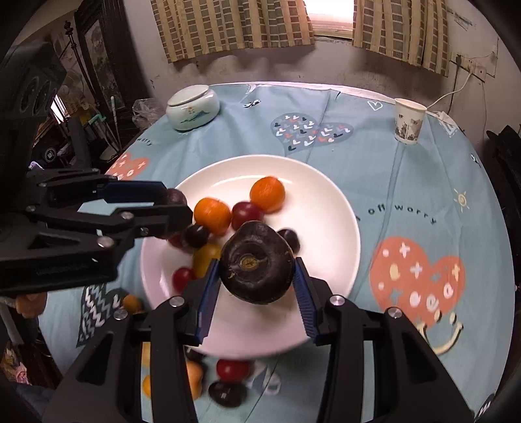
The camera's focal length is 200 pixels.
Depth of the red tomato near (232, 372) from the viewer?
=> 5.4 inches.
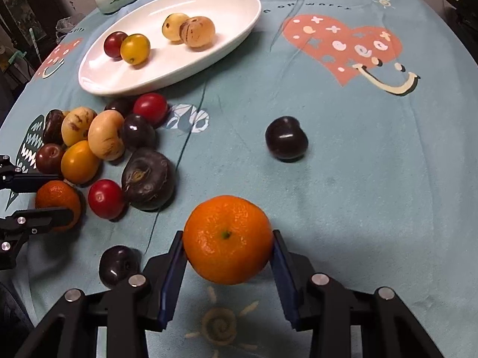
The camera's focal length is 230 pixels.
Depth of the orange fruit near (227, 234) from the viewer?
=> 3.7 inches.
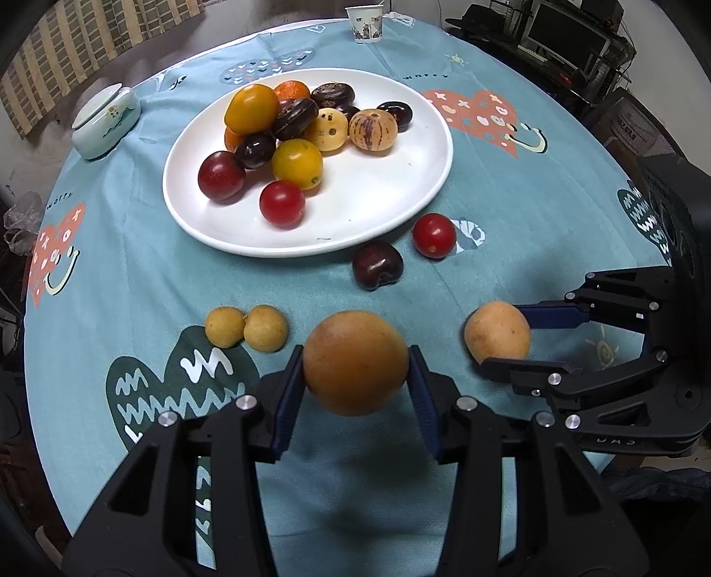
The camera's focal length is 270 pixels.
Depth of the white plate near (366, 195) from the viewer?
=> 7.9 inches.
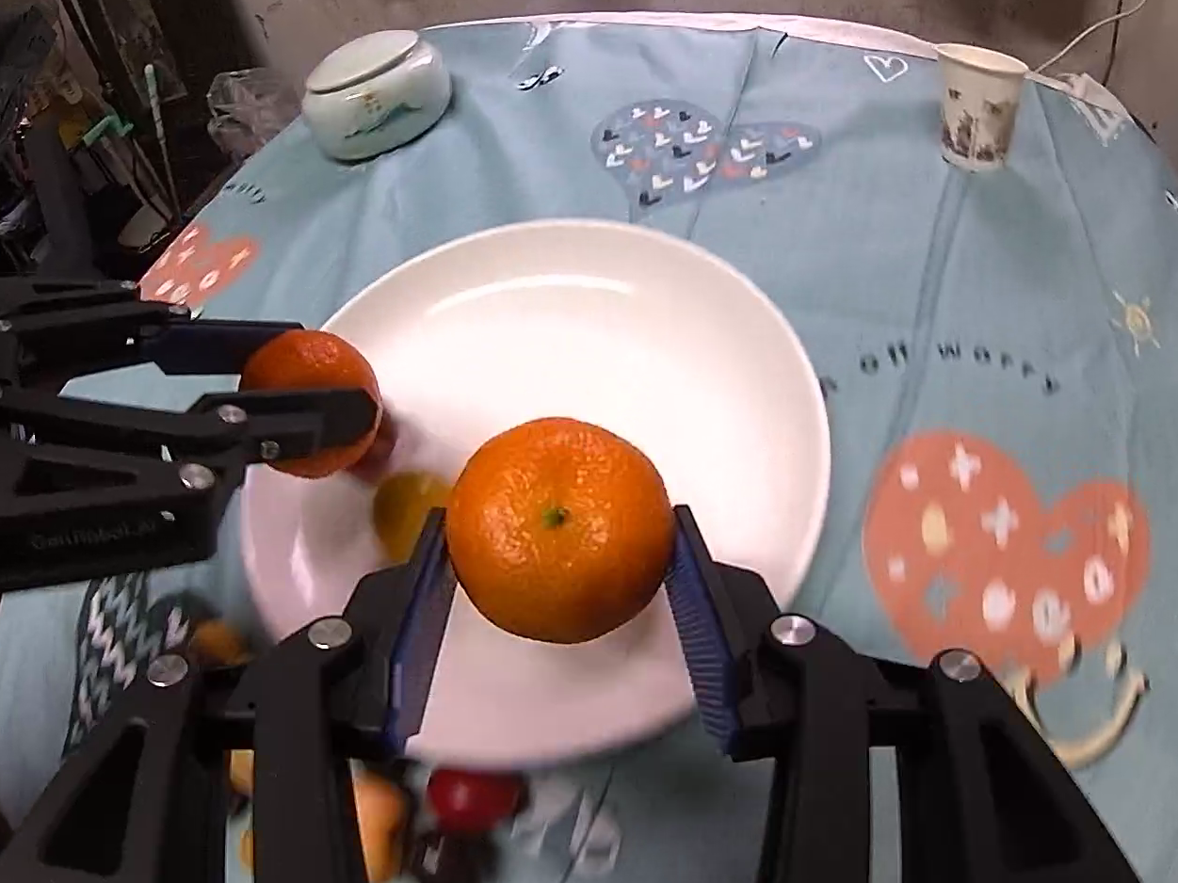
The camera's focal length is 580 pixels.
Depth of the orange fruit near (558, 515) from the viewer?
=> 3.8 inches.
